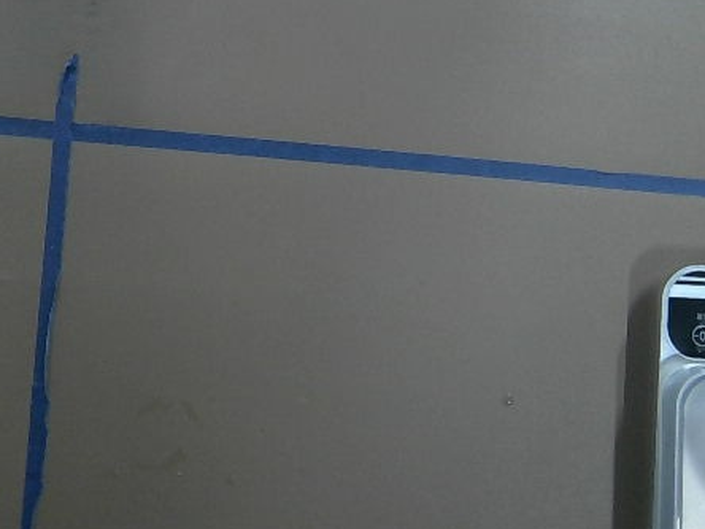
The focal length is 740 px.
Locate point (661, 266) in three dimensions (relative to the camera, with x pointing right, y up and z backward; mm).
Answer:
(180, -1, -430)

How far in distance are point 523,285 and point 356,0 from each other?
7.35 inches

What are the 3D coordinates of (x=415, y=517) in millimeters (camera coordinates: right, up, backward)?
(35, -142, -421)

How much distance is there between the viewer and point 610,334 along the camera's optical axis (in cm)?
42.8

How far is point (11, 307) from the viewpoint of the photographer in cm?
39.9

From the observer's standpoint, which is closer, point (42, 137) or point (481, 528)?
point (42, 137)

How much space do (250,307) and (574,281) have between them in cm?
18.5

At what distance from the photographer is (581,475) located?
429 mm

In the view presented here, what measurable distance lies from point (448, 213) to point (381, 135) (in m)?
0.058

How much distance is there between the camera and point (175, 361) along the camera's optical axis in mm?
407

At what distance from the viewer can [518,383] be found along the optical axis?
0.424 m

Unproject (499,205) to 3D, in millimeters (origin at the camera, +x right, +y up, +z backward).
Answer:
(84, 34, -420)

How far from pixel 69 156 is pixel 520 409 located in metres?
0.287

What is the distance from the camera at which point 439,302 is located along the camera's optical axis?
419 mm

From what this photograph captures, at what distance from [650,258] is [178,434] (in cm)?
28.6

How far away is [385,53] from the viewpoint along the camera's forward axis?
1.354 feet

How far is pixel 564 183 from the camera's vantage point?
42.4 centimetres

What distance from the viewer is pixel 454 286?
42.0 centimetres

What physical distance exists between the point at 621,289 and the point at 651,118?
0.102m

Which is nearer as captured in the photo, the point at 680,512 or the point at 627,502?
the point at 680,512
